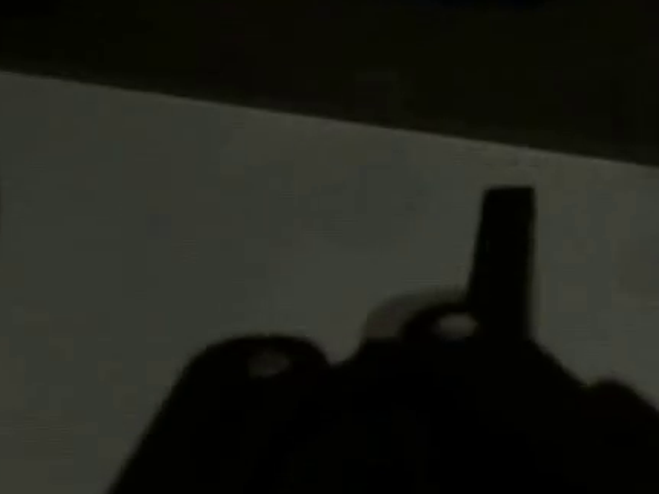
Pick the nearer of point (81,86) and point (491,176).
point (491,176)
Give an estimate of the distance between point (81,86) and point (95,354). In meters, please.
0.140
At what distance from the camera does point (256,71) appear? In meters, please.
0.571
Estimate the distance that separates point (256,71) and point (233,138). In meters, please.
0.035
